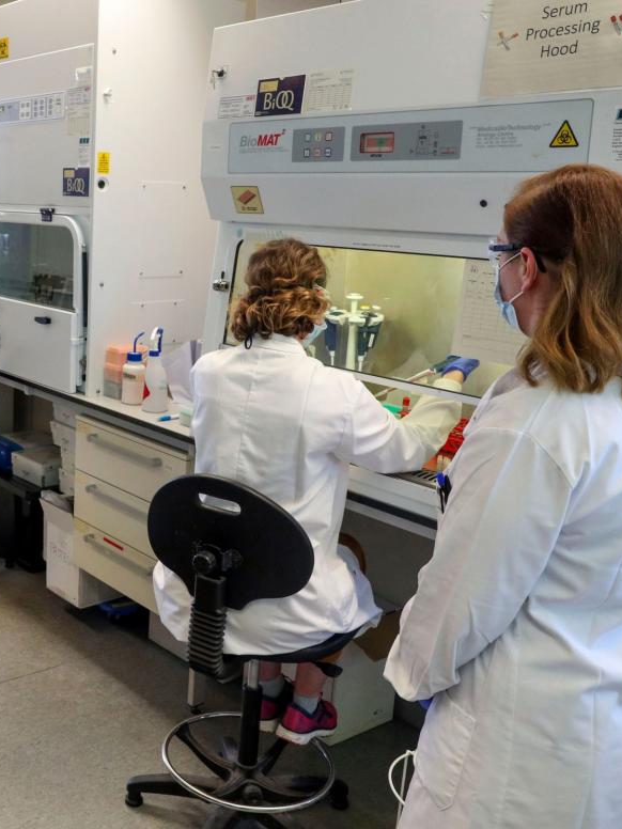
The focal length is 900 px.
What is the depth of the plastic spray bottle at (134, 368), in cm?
280.3
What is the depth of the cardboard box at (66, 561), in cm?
310.2
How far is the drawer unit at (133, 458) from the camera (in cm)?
271.1
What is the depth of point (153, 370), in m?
2.725
